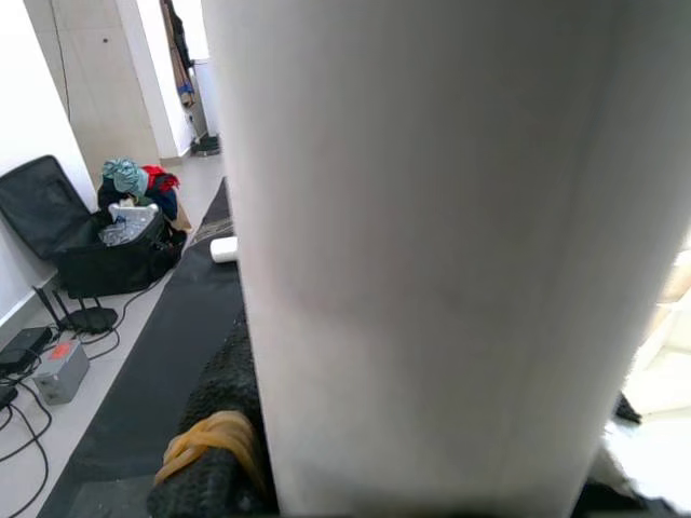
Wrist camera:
* **nearer to lens (the spot at pixel [654, 35] / the spot at pixel [202, 403]):** spot at pixel [654, 35]
* **the tube @ [454, 248] camera range (cm):** 4.6
* **farther item, the spot at pixel [635, 177] vs the spot at pixel [102, 414]:** spot at pixel [102, 414]
* **est. distance the tube @ [454, 248] to the spot at pixel [238, 110] (cm):** 2.8
* **lens-to-spot at pixel [258, 493] distance (cm):** 6.7
* **the spot at pixel [574, 212] z distance from camera (cm):** 4.4
* **sensor-to-spot at pixel [238, 110] distance (cm):** 4.9
